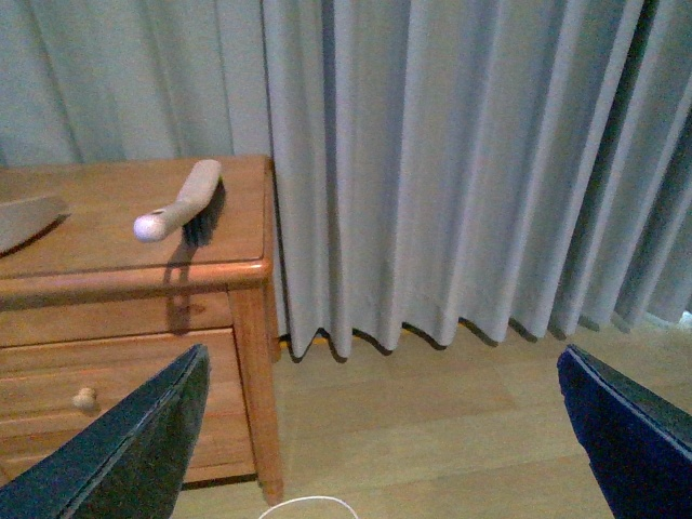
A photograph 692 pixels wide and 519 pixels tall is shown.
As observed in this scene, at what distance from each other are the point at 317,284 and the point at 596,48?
0.713 metres

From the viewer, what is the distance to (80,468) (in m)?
0.064

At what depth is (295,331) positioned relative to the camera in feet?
3.351

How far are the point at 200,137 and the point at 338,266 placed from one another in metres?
0.373

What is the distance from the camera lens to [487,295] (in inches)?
42.64

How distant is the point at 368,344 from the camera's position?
1.127 meters

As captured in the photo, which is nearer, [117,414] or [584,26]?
[117,414]

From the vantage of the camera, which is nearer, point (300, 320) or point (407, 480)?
point (407, 480)

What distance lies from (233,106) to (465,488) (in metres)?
0.808

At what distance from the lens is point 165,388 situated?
8.2 cm

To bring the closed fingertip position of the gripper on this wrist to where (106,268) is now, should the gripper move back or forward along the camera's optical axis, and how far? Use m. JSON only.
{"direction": "forward", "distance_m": 0.361}

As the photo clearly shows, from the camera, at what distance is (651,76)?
807 mm

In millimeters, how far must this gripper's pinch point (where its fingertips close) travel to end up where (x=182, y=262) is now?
419

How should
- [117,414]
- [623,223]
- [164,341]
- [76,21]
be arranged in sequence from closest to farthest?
[117,414], [164,341], [76,21], [623,223]

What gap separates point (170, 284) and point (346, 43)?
47.5 centimetres

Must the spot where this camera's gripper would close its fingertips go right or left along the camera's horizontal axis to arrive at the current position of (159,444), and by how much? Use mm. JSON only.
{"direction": "left", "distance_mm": 42}

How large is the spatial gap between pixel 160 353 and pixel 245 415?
6.46 inches

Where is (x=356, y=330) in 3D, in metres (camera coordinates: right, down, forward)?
(0.027, 0.177, 1.158)

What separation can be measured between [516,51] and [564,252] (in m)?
0.465

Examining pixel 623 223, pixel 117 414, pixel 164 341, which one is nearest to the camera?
pixel 117 414

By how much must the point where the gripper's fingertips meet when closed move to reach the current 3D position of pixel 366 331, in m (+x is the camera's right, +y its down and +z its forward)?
(0.043, 0.150, 1.005)

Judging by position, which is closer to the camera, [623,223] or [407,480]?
[407,480]

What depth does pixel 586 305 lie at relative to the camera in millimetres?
1177

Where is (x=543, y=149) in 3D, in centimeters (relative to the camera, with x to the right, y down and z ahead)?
(38.5, -22.4, 83.5)

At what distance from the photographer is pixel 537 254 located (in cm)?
102.4

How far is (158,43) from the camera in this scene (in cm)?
70.0

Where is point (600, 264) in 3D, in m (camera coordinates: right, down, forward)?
(0.649, 0.000, 1.090)
